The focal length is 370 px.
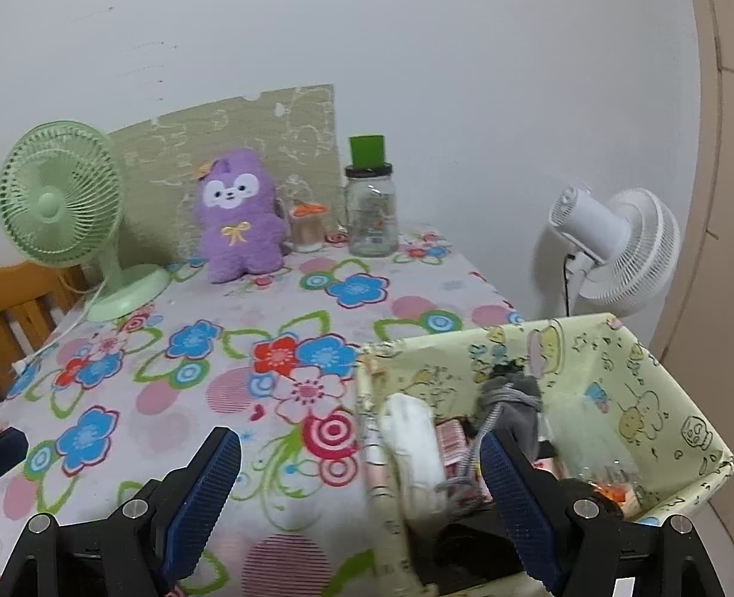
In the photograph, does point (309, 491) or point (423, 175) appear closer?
point (309, 491)

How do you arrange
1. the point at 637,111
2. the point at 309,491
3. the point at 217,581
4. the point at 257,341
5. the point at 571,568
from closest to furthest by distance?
the point at 571,568 < the point at 217,581 < the point at 309,491 < the point at 257,341 < the point at 637,111

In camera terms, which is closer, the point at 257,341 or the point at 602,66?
the point at 257,341

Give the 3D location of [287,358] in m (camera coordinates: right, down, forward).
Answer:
(-0.082, 0.061, 0.369)

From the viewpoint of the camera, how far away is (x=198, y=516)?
0.071 m

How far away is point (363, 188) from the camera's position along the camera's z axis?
1.730 feet

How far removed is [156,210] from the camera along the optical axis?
1.953ft

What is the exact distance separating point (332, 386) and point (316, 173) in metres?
0.438

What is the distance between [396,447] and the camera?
0.504 ft

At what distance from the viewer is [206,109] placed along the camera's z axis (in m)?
0.535

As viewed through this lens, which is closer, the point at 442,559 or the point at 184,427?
the point at 442,559

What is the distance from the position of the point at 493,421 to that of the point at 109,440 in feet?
1.107

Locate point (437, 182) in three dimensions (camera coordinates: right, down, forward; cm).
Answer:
(13.7, -22.7, 68.5)

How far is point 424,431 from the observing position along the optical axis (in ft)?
0.532

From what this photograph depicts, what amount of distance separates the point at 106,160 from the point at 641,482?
0.640 metres

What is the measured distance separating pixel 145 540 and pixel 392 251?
1.795ft

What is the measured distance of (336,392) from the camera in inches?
12.64

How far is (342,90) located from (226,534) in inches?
25.40

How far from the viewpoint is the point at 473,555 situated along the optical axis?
0.355ft

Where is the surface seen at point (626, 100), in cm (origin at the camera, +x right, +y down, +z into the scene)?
(62.8, -50.3, 63.3)

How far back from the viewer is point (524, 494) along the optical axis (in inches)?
2.99

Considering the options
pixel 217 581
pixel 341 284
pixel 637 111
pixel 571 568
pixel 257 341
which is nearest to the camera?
pixel 571 568

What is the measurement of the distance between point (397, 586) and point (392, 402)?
0.308ft
